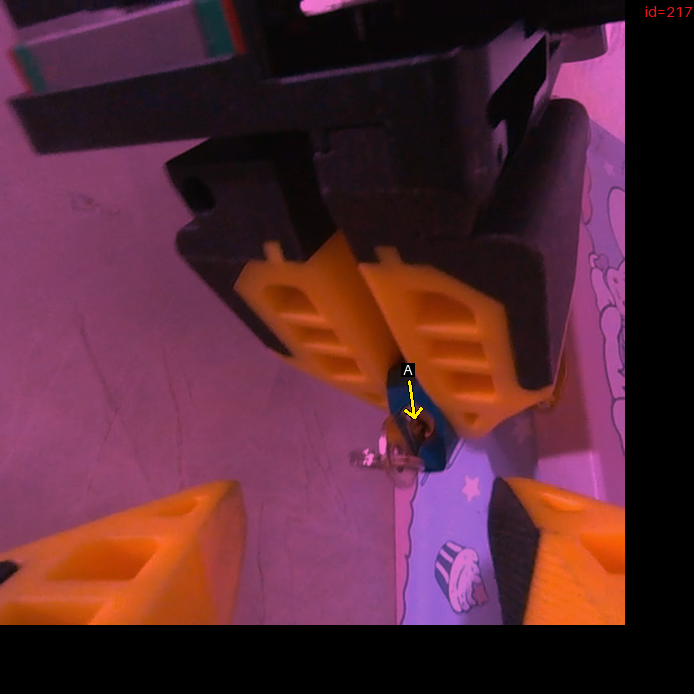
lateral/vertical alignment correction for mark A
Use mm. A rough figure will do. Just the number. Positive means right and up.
10, 5

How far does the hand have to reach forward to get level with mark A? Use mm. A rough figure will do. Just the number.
20

